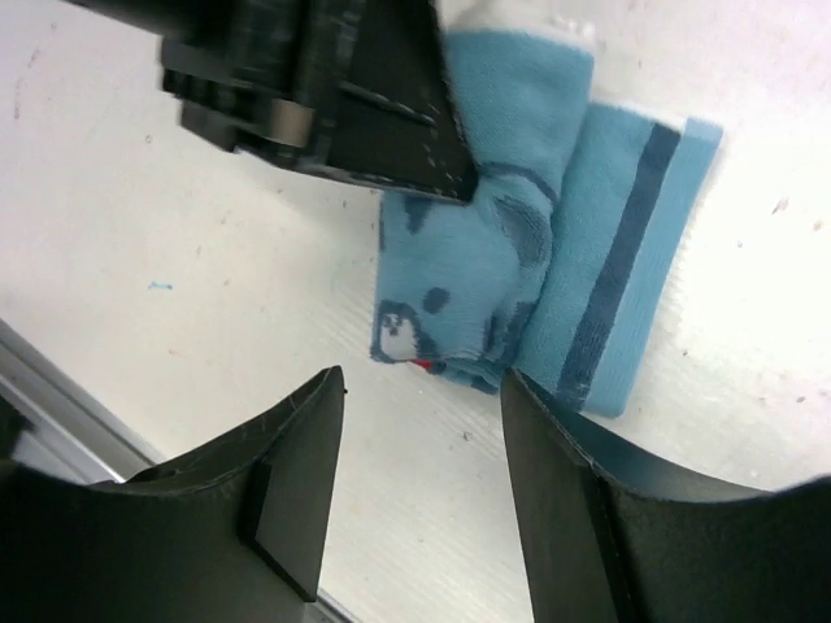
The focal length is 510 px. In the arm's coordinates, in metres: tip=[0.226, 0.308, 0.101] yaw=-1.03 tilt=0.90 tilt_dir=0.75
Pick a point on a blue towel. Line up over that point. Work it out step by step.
Blue towel: pixel (538, 278)
Spot straight below the gripper: (460, 363)
Offset right in the picture ≈ 0.031 m
Offset up in the picture ≈ 0.034 m
Picture right, in the arm's axes = (cos(yaw), sin(yaw)) = (cos(-1.03), sin(-1.03)) = (0.515, -0.857)
Picture up, in the arm's axes = (-sin(yaw), cos(yaw)) = (0.857, 0.515)
Move = offset right × picture right + offset up × picture up = 0.031 × (0.515, -0.857) + 0.034 × (0.857, 0.515) = (0.045, -0.009) m
Goal = tip + move = (0.226, 0.308) + (0.045, -0.009) = (0.271, 0.299) m
Length of the move = √(0.045² + (-0.009)²) = 0.046 m
Lined up before the move (within 0.02 m)? 0.046 ≥ 0.02, so no
